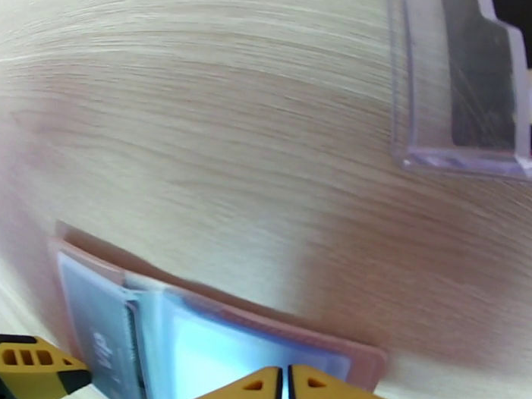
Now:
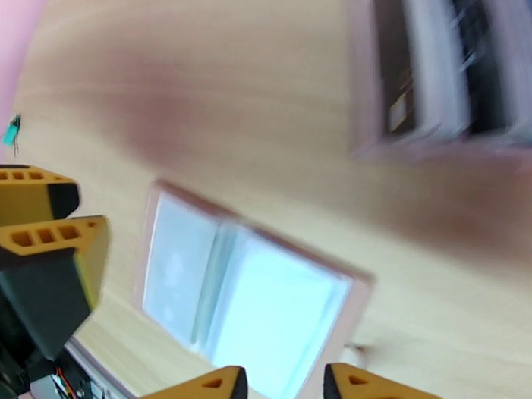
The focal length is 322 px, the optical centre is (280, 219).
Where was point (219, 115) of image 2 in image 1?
[153, 82]
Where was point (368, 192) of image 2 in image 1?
[419, 226]
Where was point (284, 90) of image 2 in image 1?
[267, 35]
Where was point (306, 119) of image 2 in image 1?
[307, 86]
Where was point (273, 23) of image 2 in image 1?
out of view
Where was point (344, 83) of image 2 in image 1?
[378, 26]
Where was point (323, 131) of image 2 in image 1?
[340, 110]
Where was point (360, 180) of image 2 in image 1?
[406, 204]
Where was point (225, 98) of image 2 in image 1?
[164, 52]
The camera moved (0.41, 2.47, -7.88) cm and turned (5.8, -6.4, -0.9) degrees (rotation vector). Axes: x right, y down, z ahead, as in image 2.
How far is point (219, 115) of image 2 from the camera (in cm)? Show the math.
Same point in image 1: (153, 82)
Lens distortion: too large to triangulate
Depth by eye ≈ 18.9 cm
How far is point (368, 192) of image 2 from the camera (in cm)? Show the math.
Same point in image 1: (419, 226)
Lens distortion: too large to triangulate
Depth by eye ≈ 15.8 cm
